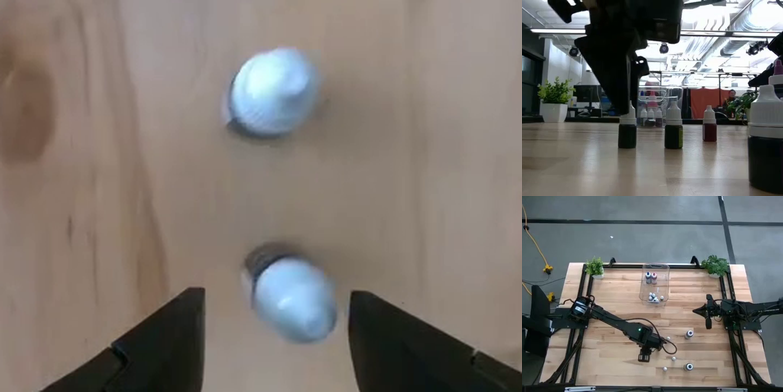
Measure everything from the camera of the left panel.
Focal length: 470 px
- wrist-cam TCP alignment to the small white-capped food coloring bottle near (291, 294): 0.0 centimeters right; 0.7 centimeters up.
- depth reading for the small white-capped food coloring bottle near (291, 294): 10.3 centimeters.
